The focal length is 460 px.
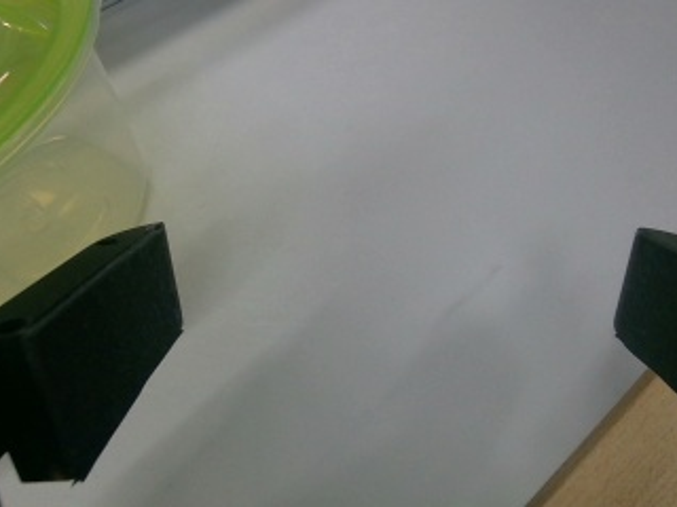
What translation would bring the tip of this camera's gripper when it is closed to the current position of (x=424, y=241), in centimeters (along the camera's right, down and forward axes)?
(0.9, -1.0, 2.5)

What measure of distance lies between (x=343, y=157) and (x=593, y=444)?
11.0 centimetres

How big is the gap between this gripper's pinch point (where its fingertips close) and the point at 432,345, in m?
0.022

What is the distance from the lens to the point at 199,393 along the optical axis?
4.80 inches

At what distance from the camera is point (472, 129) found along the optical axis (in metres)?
0.156

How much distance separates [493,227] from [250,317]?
0.077 m

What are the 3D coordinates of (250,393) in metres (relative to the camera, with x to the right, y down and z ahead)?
(-0.023, 0.037, 0.120)

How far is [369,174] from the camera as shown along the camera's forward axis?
0.151 m

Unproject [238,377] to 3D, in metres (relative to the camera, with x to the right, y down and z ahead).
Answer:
(-0.026, 0.033, 0.123)

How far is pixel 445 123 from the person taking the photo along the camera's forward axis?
0.521ft

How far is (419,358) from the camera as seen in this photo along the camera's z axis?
0.120 m

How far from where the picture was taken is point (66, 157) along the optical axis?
0.555ft

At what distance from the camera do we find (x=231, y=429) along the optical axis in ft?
0.382

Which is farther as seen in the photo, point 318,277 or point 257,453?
point 318,277

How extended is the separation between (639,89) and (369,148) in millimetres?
100

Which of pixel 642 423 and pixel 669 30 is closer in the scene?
pixel 642 423

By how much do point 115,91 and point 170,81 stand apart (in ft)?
0.072

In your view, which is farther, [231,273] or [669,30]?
[669,30]

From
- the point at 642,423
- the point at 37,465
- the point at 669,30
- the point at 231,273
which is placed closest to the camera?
the point at 37,465

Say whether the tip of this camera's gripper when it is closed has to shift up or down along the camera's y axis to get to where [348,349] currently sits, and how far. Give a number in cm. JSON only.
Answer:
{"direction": "down", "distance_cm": 1.9}

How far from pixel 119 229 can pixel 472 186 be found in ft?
0.376

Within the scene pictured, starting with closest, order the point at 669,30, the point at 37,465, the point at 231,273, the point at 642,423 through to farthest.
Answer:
1. the point at 37,465
2. the point at 642,423
3. the point at 231,273
4. the point at 669,30

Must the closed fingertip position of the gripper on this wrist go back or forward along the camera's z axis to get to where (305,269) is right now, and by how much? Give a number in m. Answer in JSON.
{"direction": "forward", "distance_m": 0.025}

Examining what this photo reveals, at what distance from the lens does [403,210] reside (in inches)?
5.65

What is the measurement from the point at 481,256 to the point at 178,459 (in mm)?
97

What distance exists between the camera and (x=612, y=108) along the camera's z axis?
154 millimetres

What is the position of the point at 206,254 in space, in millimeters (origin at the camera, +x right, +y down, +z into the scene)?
(-40, 0, 143)
